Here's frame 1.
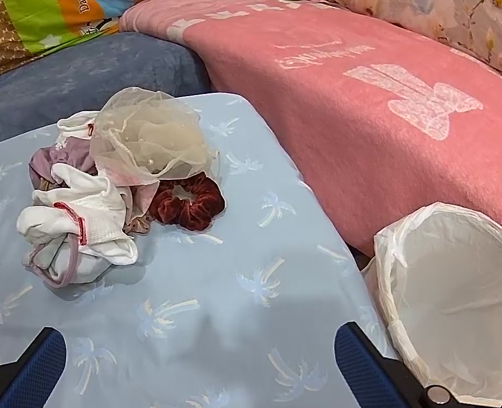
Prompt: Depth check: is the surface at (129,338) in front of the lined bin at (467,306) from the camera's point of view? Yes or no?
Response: yes

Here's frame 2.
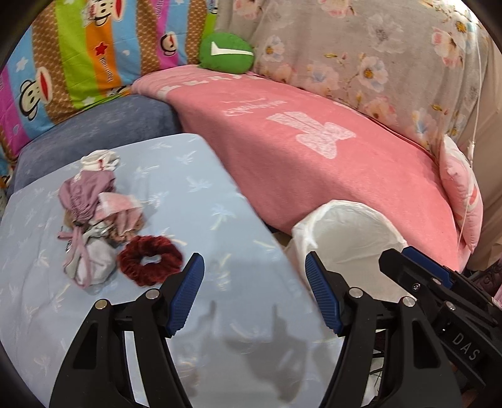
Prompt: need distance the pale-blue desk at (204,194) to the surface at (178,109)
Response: 18.3 inches

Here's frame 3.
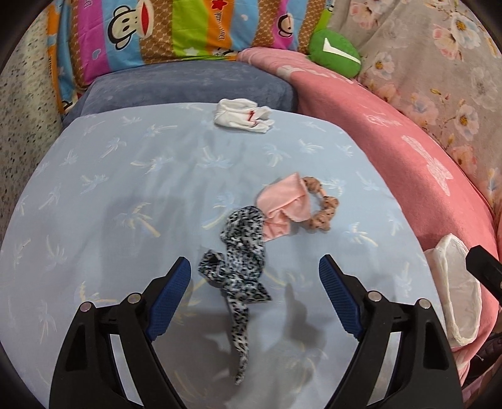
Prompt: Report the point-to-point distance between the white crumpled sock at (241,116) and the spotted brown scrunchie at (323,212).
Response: 8.1 inches

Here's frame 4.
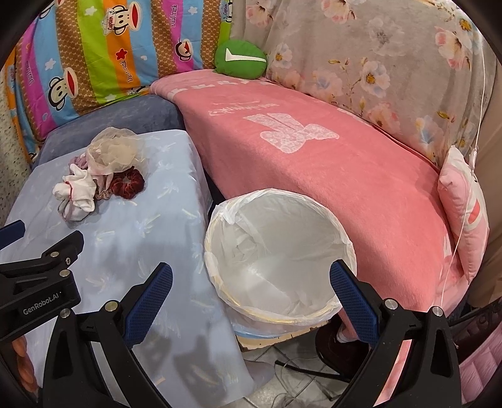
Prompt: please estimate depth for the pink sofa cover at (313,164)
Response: 16.6 inches

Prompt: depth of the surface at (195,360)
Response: 7.0 inches

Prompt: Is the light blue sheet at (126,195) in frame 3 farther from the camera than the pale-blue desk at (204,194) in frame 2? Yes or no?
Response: no

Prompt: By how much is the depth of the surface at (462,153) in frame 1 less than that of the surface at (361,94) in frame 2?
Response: 12.9 inches

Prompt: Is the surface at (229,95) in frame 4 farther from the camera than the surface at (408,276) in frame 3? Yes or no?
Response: yes

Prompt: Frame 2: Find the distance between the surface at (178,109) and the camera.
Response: 23.4 inches

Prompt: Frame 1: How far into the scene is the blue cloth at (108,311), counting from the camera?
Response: 10.3 inches

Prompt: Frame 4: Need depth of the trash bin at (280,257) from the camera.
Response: 18.8 inches

